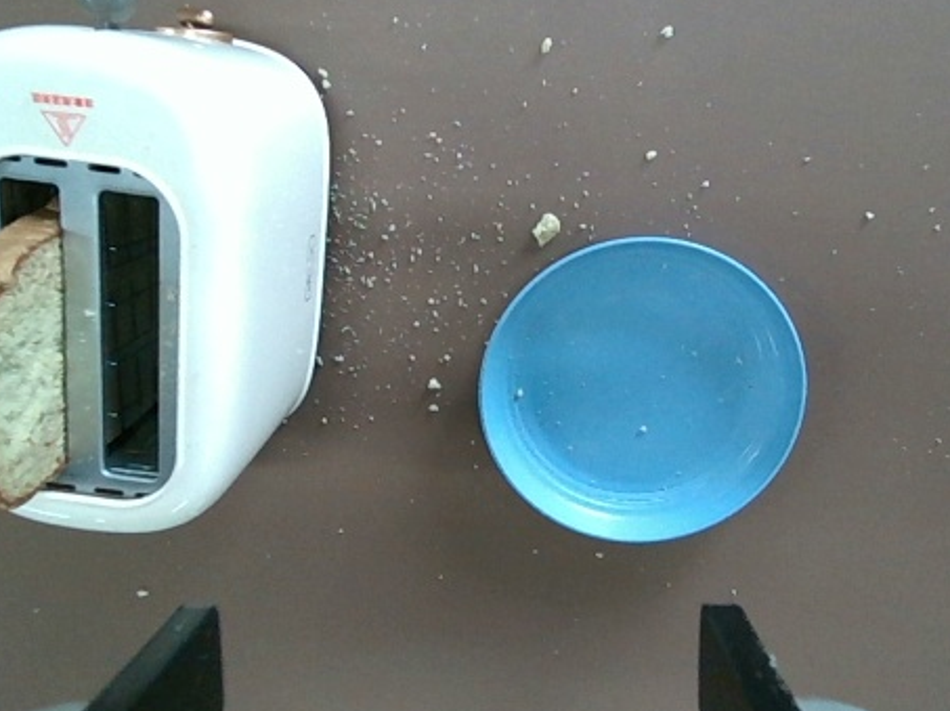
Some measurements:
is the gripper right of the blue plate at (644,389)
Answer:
no
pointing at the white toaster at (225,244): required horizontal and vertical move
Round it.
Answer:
11cm to the left and 8cm up
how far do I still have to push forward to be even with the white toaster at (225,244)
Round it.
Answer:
about 18cm
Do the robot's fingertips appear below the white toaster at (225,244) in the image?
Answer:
yes
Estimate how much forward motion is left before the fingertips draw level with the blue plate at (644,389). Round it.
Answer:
about 35cm
